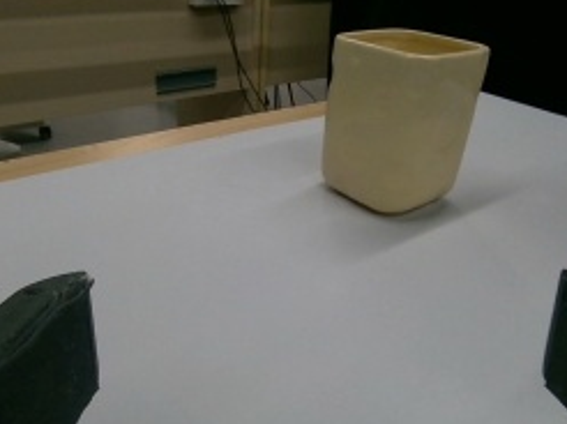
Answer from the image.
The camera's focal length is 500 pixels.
I need the width of the cup. Use mm. Tell me briefly. 101 millimetres or so.
Say the depth of the cup. Use mm. Tell me briefly. Around 312 millimetres.
